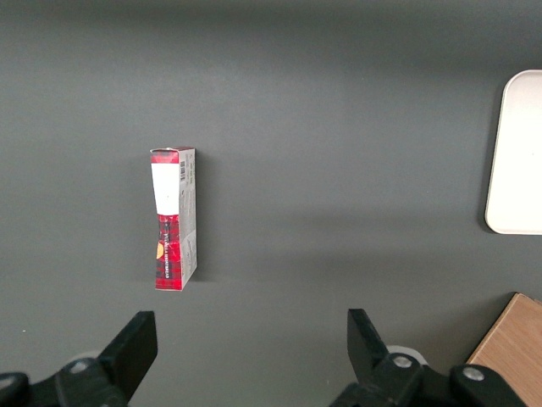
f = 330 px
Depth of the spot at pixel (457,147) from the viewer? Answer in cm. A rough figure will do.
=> approximately 52 cm
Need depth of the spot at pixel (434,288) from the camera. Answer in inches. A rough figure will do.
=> approximately 22 in
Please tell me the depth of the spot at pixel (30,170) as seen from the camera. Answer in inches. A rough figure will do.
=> approximately 20 in
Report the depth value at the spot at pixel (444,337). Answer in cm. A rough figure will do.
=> approximately 59 cm
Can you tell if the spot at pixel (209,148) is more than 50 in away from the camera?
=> no
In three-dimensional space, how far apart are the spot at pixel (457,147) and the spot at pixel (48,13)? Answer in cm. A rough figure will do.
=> approximately 65 cm
